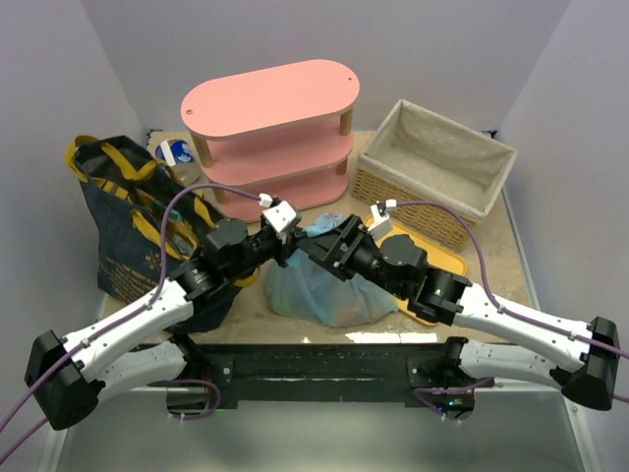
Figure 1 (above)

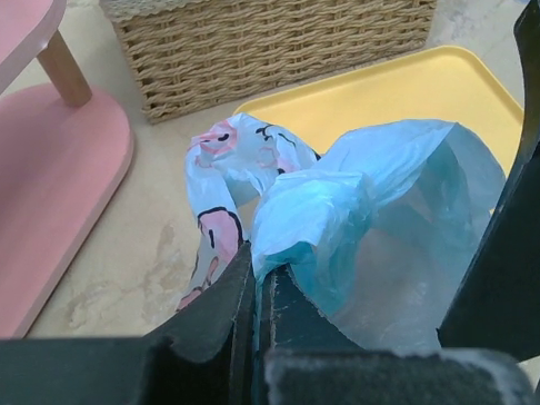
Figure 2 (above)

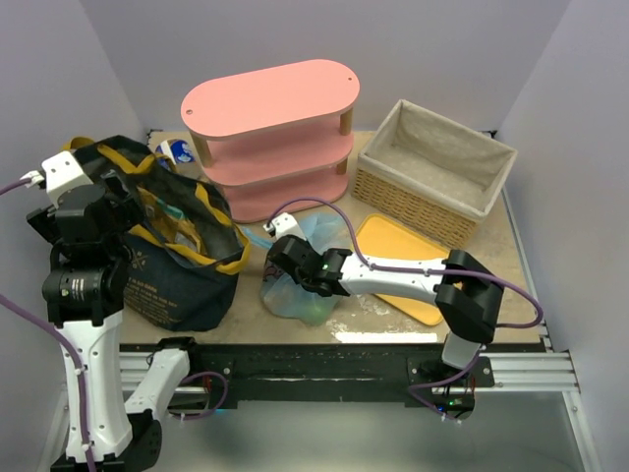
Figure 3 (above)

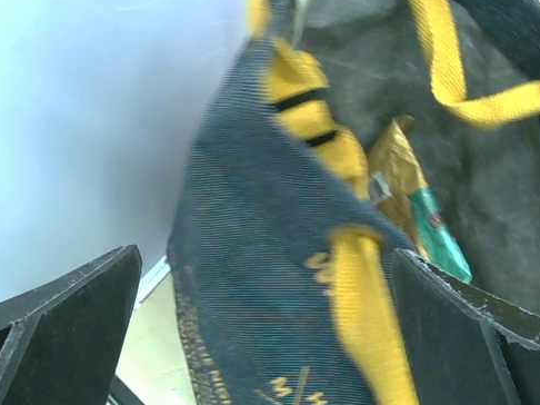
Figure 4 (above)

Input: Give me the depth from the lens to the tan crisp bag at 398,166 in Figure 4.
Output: about 0.343 m
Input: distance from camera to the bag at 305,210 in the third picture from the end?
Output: about 0.120 m
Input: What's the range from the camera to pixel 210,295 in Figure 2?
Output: about 0.102 m
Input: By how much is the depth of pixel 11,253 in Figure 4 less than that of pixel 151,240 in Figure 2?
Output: 0.078 m
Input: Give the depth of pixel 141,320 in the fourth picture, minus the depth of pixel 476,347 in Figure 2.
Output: 0.383 m
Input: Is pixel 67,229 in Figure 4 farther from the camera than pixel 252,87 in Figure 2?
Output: no
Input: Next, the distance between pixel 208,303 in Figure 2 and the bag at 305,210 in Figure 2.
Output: about 0.039 m
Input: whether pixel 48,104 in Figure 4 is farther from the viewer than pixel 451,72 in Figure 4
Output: yes
